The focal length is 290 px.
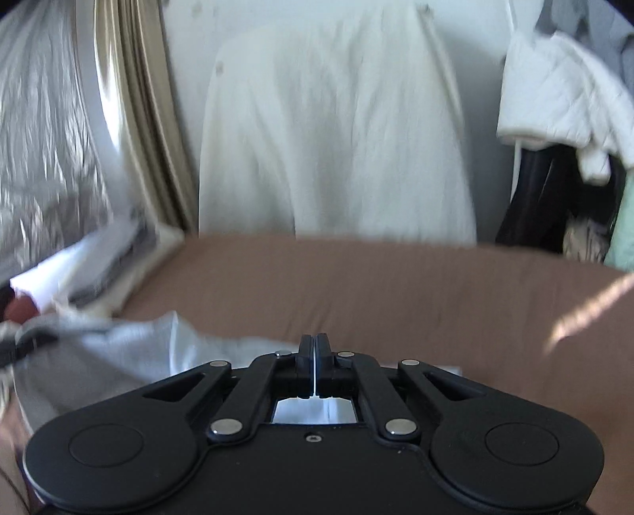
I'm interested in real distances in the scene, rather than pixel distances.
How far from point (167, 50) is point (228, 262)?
3.771 feet

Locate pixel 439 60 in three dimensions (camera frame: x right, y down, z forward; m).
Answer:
(0.289, -0.509, 0.506)

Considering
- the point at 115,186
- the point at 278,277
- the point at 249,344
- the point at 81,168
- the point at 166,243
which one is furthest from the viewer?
the point at 115,186

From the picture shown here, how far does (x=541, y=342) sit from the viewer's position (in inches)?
11.91

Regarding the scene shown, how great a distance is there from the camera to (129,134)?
873 millimetres

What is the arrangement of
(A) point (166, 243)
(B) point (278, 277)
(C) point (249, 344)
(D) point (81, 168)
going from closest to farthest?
(C) point (249, 344) → (B) point (278, 277) → (A) point (166, 243) → (D) point (81, 168)

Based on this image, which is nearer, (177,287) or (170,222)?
(177,287)

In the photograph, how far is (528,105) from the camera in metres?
0.424

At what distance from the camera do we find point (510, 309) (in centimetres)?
36.1

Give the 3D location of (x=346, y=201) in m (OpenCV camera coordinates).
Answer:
(0.079, -0.196, 0.722)

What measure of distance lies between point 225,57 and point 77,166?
690 millimetres

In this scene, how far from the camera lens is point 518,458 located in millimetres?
41

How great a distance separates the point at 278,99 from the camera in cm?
64.0

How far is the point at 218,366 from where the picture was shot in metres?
0.090

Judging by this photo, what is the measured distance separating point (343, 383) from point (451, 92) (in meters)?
0.715

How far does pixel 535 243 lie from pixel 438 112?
1.430 feet

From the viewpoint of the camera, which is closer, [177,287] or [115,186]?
[177,287]

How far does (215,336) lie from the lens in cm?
40.9

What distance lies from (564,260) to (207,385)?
24.55 inches

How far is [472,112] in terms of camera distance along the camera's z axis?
658mm

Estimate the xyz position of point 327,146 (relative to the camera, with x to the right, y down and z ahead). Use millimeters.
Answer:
(32, -320, 666)

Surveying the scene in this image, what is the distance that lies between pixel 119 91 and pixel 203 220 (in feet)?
2.128

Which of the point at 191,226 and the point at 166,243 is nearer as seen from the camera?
the point at 166,243
